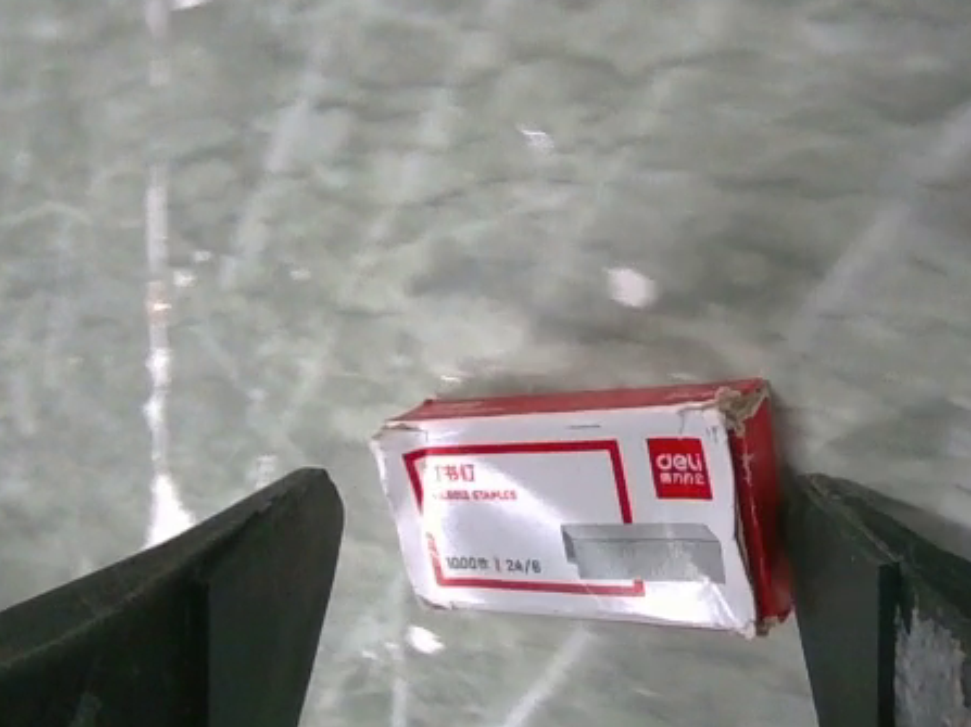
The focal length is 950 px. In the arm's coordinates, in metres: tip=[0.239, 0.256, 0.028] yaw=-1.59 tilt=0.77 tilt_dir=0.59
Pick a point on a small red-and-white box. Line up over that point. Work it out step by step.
Small red-and-white box: pixel (583, 502)
Where the gripper would land: (567, 493)
Error right in the picture ≈ 0.003 m
Error up in the picture ≈ -0.001 m
Picture right, in the arm's axes = (cos(yaw), sin(yaw)) = (cos(-1.59), sin(-1.59)) = (-0.019, -1.000)
Picture up, in the arm's axes = (-sin(yaw), cos(yaw)) = (1.000, -0.019)
Move = error right * picture right + error up * picture up = 0.003 * (-0.019, -1.000) + (-0.001) * (1.000, -0.019) = (-0.001, -0.003) m
Goal = tip + move = (0.239, 0.256) + (-0.001, -0.003) = (0.238, 0.253) m
Distance to move = sqrt((-0.001)^2 + (-0.003)^2) = 0.003 m
Lined up before moving (within 0.02 m)? 0.003 < 0.02, so yes
